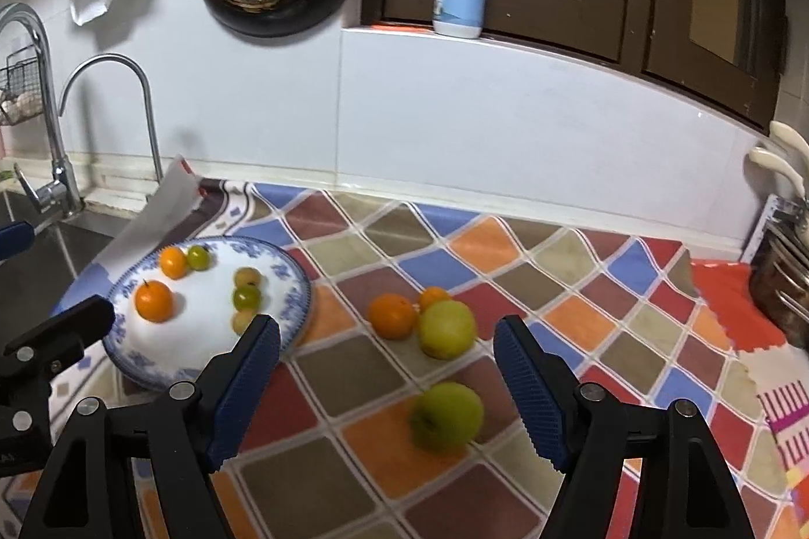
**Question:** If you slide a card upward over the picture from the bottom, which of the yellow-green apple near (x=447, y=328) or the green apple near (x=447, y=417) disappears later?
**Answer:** the yellow-green apple

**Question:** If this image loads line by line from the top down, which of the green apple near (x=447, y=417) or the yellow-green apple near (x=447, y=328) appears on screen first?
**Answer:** the yellow-green apple

